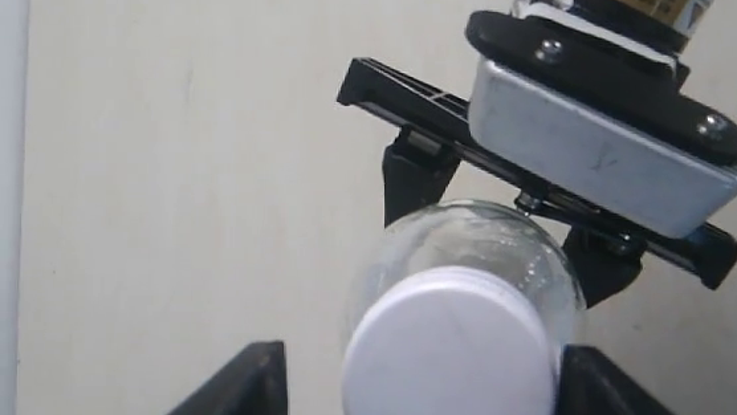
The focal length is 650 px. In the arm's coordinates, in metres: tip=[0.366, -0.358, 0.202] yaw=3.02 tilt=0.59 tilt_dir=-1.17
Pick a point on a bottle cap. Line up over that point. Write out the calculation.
Bottle cap: pixel (448, 394)
Spot straight below the gripper: (430, 392)
Error right in the picture ≈ 0.004 m
Error up in the picture ≈ 0.000 m
Picture right, in the arm's axes = (cos(yaw), sin(yaw)) = (cos(3.02), sin(3.02)) = (-0.993, 0.121)
Picture up, in the arm's axes = (-sin(yaw), cos(yaw)) = (-0.121, -0.993)
Move = error right · picture right + error up · picture up = 0.004 · (-0.993, 0.121) + 0.000 · (-0.121, -0.993) = (-0.004, 0.000) m
Goal = tip + move = (0.366, -0.358) + (-0.004, 0.000) = (0.362, -0.358) m
Distance to move = √((-0.004)² + 0.000²) = 0.004 m
Lined up to begin with (within 0.02 m)? 0.004 < 0.02, so yes
